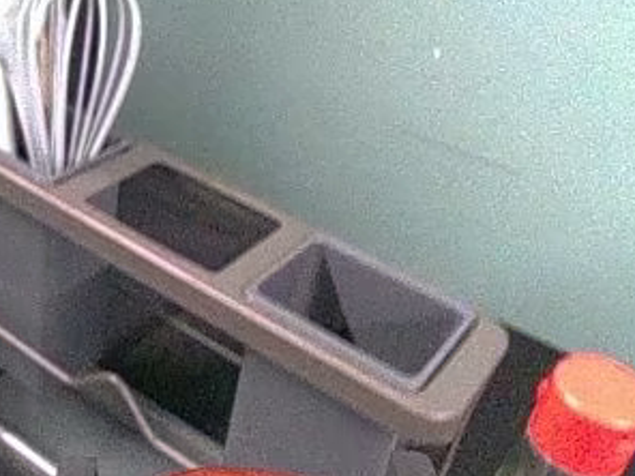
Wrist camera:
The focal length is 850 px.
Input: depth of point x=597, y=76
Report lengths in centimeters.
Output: around 76.6 cm
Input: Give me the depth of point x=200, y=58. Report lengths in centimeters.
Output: around 94.7 cm
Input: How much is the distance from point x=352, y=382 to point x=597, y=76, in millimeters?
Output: around 586 mm
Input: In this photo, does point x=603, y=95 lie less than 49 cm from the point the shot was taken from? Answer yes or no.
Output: no
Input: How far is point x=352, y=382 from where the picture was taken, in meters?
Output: around 0.260 m
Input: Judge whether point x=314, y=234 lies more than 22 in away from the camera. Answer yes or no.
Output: no
